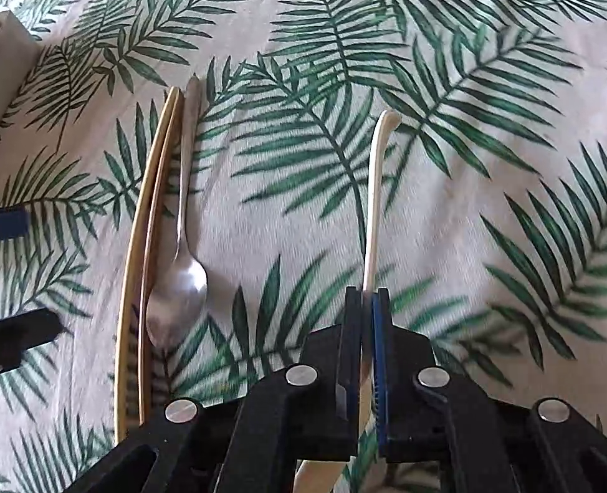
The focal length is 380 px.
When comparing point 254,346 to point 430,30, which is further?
point 430,30

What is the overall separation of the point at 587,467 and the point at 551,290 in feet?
0.335

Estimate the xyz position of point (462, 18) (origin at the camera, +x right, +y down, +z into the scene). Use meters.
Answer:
(0.088, -0.130, 0.178)

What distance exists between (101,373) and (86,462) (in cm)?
5.3

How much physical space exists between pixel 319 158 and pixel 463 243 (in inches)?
2.89

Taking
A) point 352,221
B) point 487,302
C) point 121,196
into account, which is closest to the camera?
point 487,302

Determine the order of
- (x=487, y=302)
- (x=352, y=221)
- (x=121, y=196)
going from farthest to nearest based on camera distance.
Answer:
(x=121, y=196) → (x=352, y=221) → (x=487, y=302)

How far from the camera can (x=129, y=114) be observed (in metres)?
0.201

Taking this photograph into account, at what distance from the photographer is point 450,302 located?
142mm

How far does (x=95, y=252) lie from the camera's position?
0.180 meters

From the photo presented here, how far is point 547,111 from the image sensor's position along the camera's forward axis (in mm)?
154

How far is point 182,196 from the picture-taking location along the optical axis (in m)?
0.176

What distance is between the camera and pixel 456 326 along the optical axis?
139 mm

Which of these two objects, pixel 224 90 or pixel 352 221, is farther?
pixel 224 90

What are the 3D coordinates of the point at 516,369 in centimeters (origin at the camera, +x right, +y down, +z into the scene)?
(8.1, 5.1, 12.9)

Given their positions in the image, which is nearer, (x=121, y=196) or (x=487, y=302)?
(x=487, y=302)

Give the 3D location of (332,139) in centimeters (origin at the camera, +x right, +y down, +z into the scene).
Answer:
(1.3, -4.9, 17.1)

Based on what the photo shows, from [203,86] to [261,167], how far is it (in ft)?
0.218

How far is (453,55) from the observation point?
0.172 metres

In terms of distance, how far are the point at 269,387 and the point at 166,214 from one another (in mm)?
121

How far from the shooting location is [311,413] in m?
0.077

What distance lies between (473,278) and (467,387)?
7.7cm

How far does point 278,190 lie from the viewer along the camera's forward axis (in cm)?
16.9
